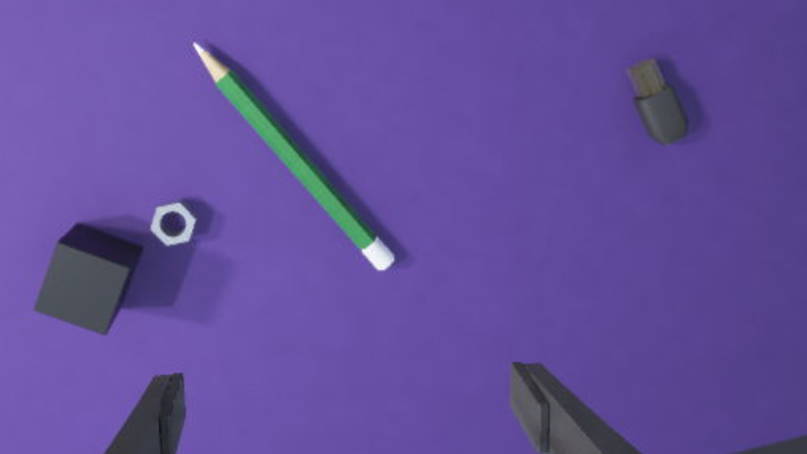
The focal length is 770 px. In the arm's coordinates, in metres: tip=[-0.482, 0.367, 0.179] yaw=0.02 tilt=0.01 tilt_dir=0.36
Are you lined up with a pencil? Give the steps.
Pencil: at (297, 161)
Where the gripper would land: (310, 187)
Error right in the picture ≈ -0.006 m
Error up in the picture ≈ 0.013 m
Picture right, in the arm's axes = (cos(yaw), sin(yaw)) = (cos(0.02), sin(0.02)) = (1.000, 0.020)
Picture up, in the arm's axes = (-sin(yaw), cos(yaw)) = (-0.020, 1.000)
Move = error right × picture right + error up × picture up = -0.006 × (1.000, 0.020) + 0.013 × (-0.020, 1.000) = (-0.006, 0.013) m
Goal = tip + move = (-0.482, 0.367) + (-0.006, 0.013) = (-0.488, 0.380) m
Distance to move = √((-0.006)² + 0.013²) = 0.014 m
Lined up (within 0.02 m)? 0.014 < 0.02, so yes
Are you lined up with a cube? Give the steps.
Cube: at (88, 278)
Where the gripper would land: (310, 187)
Error right in the picture ≈ -0.103 m
Error up in the picture ≈ -0.033 m
Picture right, in the arm's axes = (cos(yaw), sin(yaw)) = (cos(0.02), sin(0.02)) = (1.000, 0.020)
Picture up, in the arm's axes = (-sin(yaw), cos(yaw)) = (-0.020, 1.000)
Move = error right × picture right + error up × picture up = -0.103 × (1.000, 0.020) + (-0.033) × (-0.020, 1.000) = (-0.102, -0.035) m
Goal = tip + move = (-0.482, 0.367) + (-0.102, -0.035) = (-0.584, 0.332) m
Distance to move = √((-0.102)² + (-0.035)²) = 0.108 m
Lined up (within 0.02 m)? 0.108 ≥ 0.02, so no
